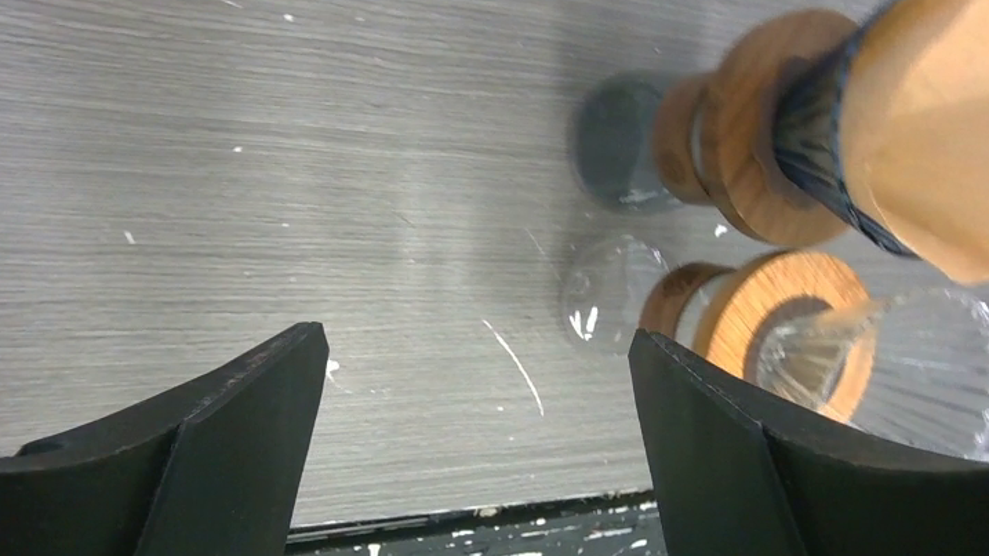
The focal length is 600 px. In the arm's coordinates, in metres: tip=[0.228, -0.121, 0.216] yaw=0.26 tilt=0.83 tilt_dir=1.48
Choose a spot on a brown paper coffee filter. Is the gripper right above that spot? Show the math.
Brown paper coffee filter: at (953, 128)
Spot straight below the gripper: (353, 266)
Error right in the image: about 0.194 m
Error up in the image: about 0.062 m
Image right, in the arm's axes = (cos(yaw), sin(yaw)) = (cos(0.26), sin(0.26)) = (0.966, 0.257)
Image up, in the arm's axes = (-sin(yaw), cos(yaw)) = (-0.257, 0.966)
Move = error right * image right + error up * image up = 0.194 * (0.966, 0.257) + 0.062 * (-0.257, 0.966) = (0.171, 0.110) m
Target = tip + move = (0.228, -0.121) + (0.171, 0.110) = (0.399, -0.011) m
Length of the move = sqrt(0.171^2 + 0.110^2) = 0.203 m
Lined up (within 0.02 m)? 0.203 >= 0.02, so no
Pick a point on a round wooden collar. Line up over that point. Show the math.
Round wooden collar: at (782, 276)
Spot straight below the gripper: (353, 266)
Error right in the image: about 0.160 m
Error up in the image: about 0.003 m
Image right, in the arm's axes = (cos(yaw), sin(yaw)) = (cos(0.26), sin(0.26)) = (0.966, 0.257)
Image up, in the arm's axes = (-sin(yaw), cos(yaw)) = (-0.257, 0.966)
Move = error right * image right + error up * image up = 0.160 * (0.966, 0.257) + 0.003 * (-0.257, 0.966) = (0.154, 0.044) m
Target = tip + move = (0.228, -0.121) + (0.154, 0.044) = (0.382, -0.077) m
Length of the move = sqrt(0.154^2 + 0.044^2) = 0.160 m
Lined up already (within 0.02 m)? 0.160 >= 0.02, so no
